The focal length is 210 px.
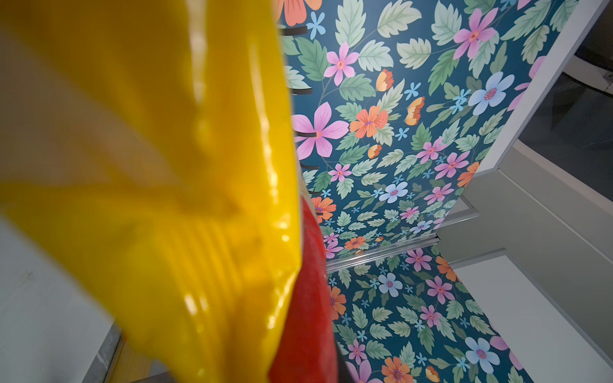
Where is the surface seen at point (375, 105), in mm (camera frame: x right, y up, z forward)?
(168, 172, 441)

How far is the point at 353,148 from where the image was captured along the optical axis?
508 millimetres

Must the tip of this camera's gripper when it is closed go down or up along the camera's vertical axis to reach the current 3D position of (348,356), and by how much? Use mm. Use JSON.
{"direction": "down", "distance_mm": 457}

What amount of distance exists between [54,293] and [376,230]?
31.50 inches

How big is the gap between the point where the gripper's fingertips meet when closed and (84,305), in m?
0.36

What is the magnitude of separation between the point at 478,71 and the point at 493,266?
78.7 cm

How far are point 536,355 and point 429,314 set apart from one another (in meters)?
0.30

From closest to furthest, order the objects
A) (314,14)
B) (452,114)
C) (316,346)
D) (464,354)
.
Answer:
1. (316,346)
2. (314,14)
3. (452,114)
4. (464,354)

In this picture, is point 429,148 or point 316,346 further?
point 429,148

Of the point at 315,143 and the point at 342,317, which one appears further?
the point at 342,317

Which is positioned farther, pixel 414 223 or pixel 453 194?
pixel 414 223

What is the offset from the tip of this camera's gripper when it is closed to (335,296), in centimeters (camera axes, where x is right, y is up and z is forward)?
(16.1, -32.3, 74.6)

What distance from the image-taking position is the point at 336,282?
2.851ft

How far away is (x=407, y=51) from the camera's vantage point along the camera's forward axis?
0.38 meters

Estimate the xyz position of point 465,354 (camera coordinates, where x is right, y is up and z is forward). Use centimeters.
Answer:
(54.1, -47.0, 67.2)

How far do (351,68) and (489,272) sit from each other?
3.125ft

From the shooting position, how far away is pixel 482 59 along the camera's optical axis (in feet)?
1.34

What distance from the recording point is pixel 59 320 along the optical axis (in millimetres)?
259

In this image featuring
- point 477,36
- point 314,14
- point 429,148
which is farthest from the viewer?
point 429,148

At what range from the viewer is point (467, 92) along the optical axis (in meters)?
0.45

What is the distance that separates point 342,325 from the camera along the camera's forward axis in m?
0.77

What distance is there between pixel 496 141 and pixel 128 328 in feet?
3.35

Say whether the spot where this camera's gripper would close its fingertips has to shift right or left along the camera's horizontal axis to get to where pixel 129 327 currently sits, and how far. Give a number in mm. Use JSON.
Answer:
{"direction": "left", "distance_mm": 47}

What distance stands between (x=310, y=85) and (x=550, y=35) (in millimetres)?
456

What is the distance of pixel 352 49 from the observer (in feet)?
1.19

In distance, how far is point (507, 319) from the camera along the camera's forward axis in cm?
74.0

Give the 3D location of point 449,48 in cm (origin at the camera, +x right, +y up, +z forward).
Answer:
(28.0, 24.7, 38.6)
